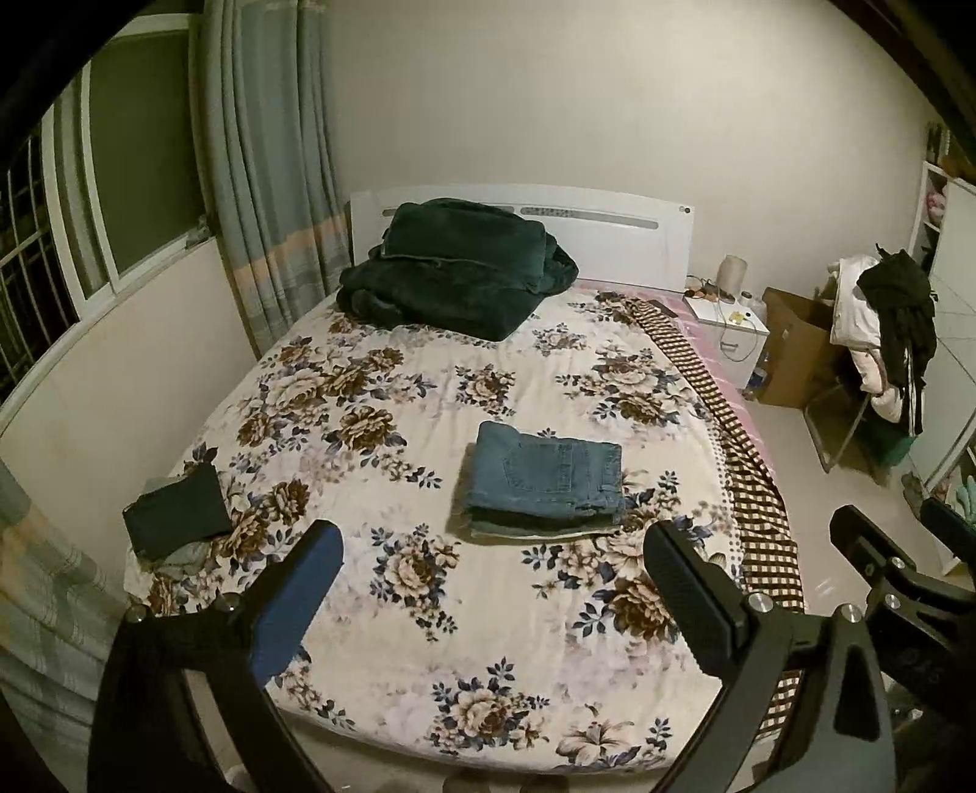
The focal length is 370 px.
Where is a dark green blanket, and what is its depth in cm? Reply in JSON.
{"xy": [458, 275], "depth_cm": 140.2}
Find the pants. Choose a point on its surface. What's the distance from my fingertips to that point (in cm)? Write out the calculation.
Where the fingertips would meet: at (490, 515), depth ≈ 13.1 cm
Pants: at (546, 476), depth ≈ 77.2 cm
Forward = object depth − fingertip depth = 77.2 − 13.1 = 64.1 cm
Right of the fingertips ≈ 11.5 cm
Down from the fingertips ≈ 8.6 cm
Straight-line distance = √(forward² + right² + down²) = √(64.1² + 11.5² + 8.6²) = 65.7 cm
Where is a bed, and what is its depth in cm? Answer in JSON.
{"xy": [377, 610], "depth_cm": 64.3}
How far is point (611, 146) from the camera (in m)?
1.371
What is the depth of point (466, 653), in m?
0.589
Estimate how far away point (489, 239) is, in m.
1.475
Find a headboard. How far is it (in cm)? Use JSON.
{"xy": [609, 235], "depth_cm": 162.4}
